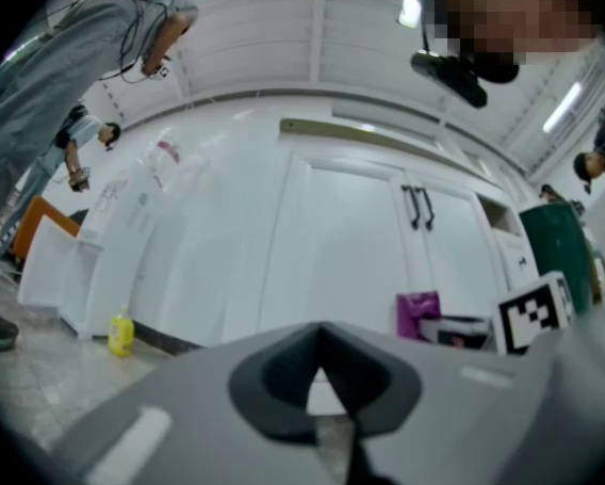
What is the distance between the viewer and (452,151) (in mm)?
1395

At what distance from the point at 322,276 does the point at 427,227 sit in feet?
0.796

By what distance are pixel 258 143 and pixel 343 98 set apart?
4.737 ft

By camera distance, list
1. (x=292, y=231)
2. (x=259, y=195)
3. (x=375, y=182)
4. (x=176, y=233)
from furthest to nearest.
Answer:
(x=176, y=233) > (x=375, y=182) > (x=259, y=195) > (x=292, y=231)

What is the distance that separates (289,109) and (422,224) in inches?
75.52

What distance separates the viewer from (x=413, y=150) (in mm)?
375

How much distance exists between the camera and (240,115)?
4.746ft

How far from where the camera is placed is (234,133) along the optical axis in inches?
49.87

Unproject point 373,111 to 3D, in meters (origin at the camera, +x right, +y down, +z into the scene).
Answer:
(0.874, -1.701, 1.603)

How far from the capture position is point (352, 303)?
22.3cm

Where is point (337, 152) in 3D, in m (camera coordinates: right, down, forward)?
(0.082, -0.222, 0.361)

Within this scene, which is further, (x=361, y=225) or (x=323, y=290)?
(x=361, y=225)

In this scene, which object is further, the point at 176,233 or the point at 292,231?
the point at 176,233

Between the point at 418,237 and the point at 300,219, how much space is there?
230mm

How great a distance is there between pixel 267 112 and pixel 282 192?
1773 mm

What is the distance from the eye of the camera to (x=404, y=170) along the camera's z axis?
34.8 centimetres

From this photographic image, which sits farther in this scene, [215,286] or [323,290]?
[215,286]

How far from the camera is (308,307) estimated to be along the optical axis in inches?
8.68

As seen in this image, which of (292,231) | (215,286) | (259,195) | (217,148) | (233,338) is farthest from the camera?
(217,148)

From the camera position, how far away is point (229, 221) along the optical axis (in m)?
0.863

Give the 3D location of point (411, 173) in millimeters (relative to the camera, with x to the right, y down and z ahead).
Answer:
(282, -184, 345)

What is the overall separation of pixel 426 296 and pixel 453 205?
305 mm

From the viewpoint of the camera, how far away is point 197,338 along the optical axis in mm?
617
